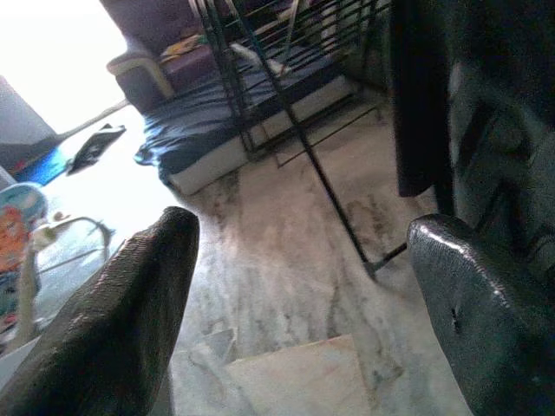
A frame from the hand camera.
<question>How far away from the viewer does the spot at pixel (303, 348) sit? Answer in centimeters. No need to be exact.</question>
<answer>About 85cm.</answer>
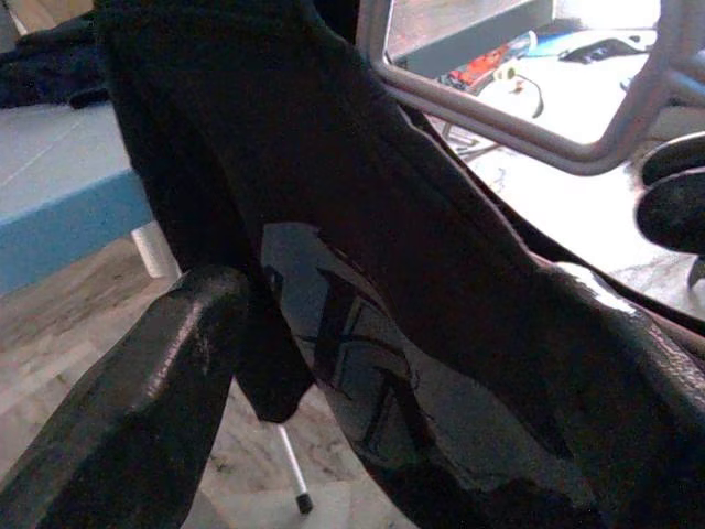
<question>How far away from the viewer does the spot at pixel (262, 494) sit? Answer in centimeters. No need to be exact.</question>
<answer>About 86cm.</answer>
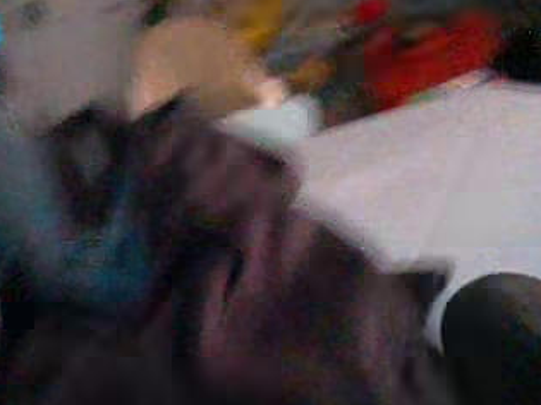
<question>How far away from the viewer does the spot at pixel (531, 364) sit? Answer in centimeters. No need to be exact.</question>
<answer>About 8cm.</answer>
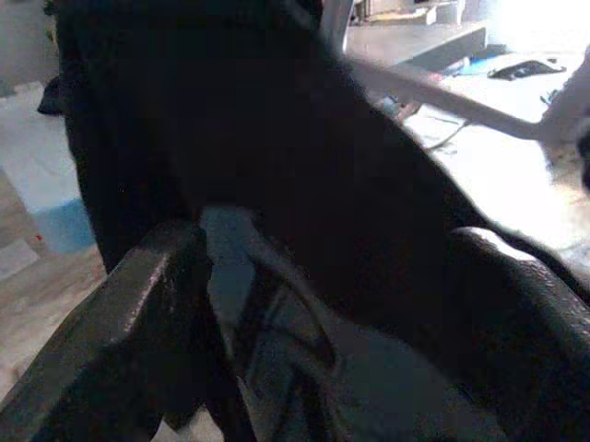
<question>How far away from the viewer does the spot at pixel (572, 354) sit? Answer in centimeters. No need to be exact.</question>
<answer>About 6cm.</answer>
